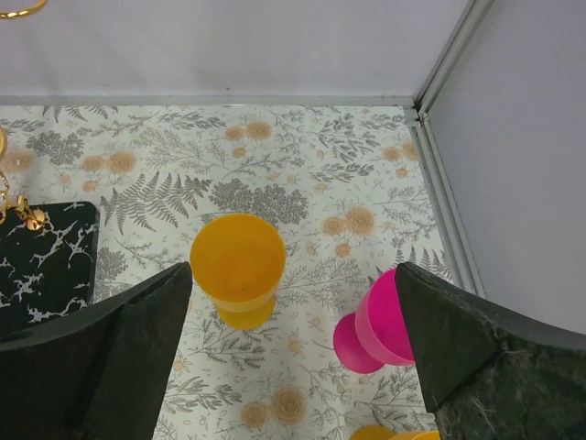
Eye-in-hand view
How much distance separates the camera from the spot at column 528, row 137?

44.4 centimetres

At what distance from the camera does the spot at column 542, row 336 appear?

7.1 centimetres

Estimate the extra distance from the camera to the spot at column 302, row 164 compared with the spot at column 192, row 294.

10.7 centimetres

